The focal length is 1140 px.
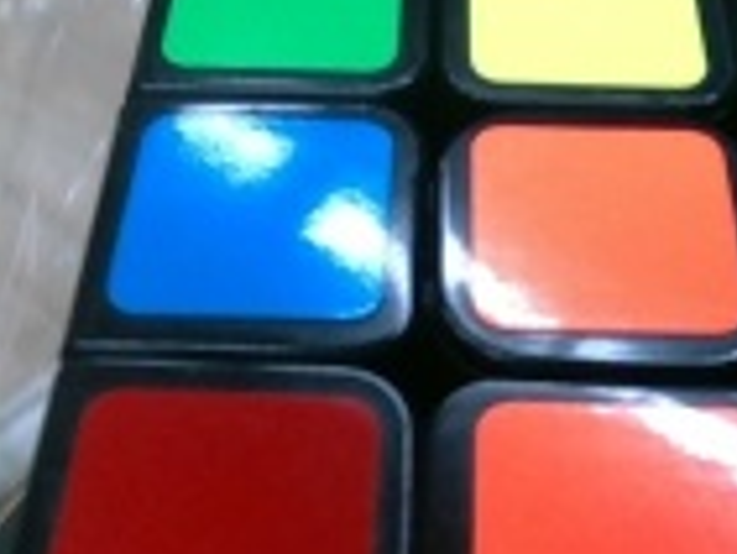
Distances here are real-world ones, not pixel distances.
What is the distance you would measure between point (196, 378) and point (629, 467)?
0.81 inches

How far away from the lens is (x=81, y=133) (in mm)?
216

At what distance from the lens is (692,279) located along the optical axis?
0.057 metres

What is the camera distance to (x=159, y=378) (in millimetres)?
54

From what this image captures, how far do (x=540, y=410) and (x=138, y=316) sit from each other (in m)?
0.020

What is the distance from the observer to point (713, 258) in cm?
5.8

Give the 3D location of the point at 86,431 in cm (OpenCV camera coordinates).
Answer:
(-1.3, 0.7, 5.3)

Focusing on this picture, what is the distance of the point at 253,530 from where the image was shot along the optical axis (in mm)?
49

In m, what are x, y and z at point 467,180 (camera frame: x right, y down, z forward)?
(0.005, -0.005, 0.061)

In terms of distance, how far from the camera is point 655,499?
0.163 feet

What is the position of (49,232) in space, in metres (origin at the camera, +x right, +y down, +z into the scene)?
(-0.053, -0.007, 0.197)

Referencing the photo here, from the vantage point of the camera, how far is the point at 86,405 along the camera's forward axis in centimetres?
5.3

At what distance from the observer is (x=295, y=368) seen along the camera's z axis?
0.177 feet

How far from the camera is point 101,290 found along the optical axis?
0.188ft
